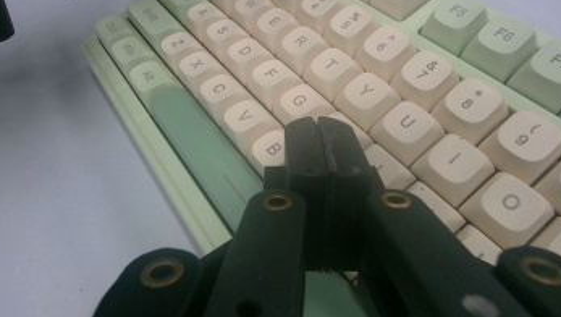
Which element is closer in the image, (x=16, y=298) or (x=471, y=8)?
(x=471, y=8)

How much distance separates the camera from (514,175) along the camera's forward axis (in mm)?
100

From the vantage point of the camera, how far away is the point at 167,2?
7.02 inches

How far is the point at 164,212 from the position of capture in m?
0.151

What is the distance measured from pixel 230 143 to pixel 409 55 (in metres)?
0.073

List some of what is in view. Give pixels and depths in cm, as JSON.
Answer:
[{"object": "space bar", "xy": [199, 143], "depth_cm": 13.1}]

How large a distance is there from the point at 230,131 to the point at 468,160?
0.079 metres

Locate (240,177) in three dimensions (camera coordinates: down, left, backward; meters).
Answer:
(0.006, 0.014, -0.119)

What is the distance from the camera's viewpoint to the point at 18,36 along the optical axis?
0.237 meters

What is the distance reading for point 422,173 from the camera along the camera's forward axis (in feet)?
0.350

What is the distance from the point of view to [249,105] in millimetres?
131

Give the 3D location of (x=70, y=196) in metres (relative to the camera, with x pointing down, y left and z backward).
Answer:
(0.017, 0.097, -0.164)

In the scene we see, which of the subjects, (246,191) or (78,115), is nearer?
(246,191)

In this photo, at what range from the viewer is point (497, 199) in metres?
0.095

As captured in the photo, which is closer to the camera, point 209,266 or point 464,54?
point 209,266

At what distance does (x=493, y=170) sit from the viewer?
0.102m

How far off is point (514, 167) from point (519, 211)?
0.54 inches

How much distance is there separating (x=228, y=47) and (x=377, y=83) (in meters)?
0.066
